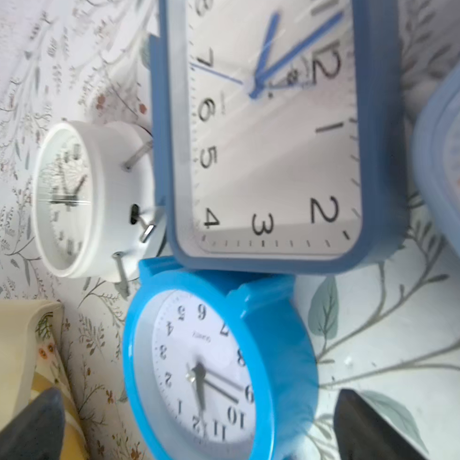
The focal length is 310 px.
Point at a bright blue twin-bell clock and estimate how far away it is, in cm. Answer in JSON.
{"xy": [220, 360], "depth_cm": 16.0}
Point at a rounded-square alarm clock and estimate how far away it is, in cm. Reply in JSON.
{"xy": [279, 157], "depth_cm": 13.0}
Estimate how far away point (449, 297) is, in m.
0.117
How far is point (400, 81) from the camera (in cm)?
12.1
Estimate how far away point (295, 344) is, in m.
0.145
